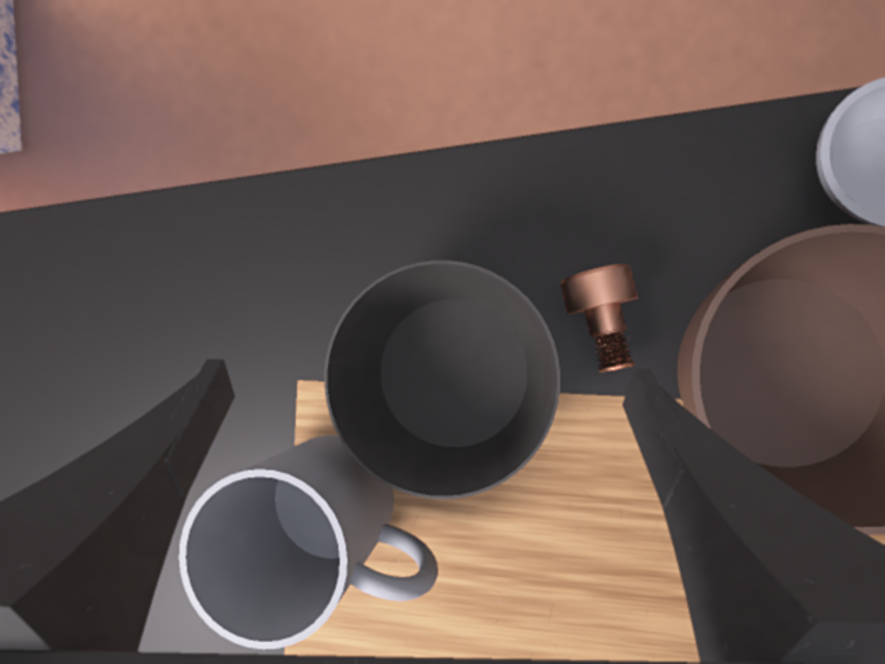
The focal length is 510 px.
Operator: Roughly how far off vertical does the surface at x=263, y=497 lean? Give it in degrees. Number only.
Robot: 0
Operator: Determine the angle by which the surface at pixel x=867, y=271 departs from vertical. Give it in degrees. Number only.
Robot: 14
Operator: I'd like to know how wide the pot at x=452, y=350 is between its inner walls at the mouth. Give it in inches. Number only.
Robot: 4.3
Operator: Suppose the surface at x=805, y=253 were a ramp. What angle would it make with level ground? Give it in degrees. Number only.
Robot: 78
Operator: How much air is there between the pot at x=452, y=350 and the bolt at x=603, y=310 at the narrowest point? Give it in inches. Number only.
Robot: 0.8
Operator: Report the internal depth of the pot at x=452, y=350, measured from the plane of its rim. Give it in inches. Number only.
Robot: 2.5
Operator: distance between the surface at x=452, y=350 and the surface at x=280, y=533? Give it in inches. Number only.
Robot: 6.0
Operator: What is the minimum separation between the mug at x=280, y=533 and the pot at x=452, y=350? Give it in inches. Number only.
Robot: 0.5
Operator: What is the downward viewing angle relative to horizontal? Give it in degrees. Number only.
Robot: 83
